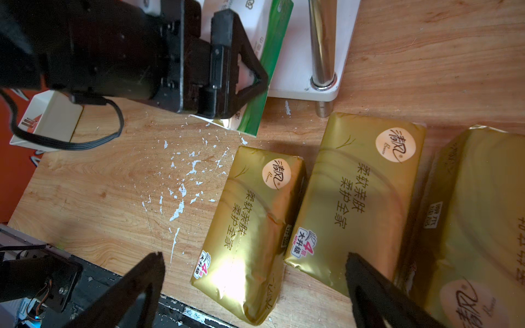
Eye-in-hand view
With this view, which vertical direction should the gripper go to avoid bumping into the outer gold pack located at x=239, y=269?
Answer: up
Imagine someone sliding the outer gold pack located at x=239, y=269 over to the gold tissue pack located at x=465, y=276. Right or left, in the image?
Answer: right
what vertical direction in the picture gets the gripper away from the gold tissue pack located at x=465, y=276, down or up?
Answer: up
